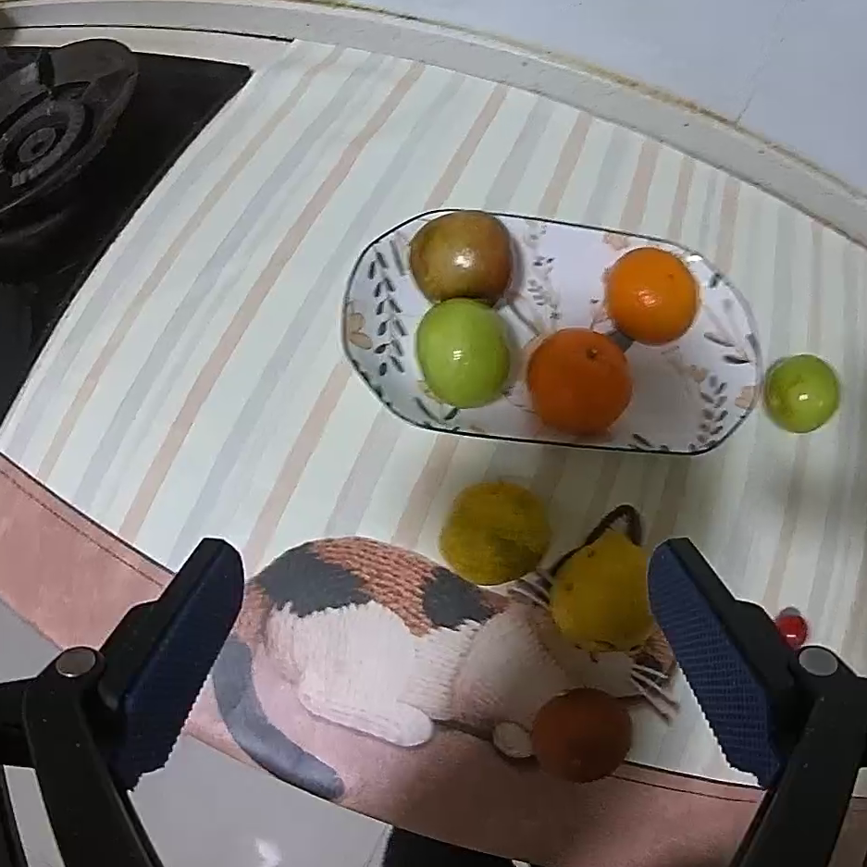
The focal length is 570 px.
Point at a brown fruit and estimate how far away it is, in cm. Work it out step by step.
Position in the image: (460, 257)
Endpoints: (408, 258), (514, 258)
Apparent span = 514 - 408 = 106 px
Real span: about 6.3 cm
Distance = focal length * real span / apparent span = 570 * 6.3 / 106 = 33.9 cm
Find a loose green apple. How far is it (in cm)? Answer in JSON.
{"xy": [800, 393], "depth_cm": 32.2}
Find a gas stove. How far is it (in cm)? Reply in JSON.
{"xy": [14, 165], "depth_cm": 39.9}
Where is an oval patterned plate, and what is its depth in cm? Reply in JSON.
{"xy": [731, 350], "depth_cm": 35.9}
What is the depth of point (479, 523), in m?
0.275
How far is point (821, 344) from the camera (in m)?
0.387
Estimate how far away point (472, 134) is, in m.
0.442
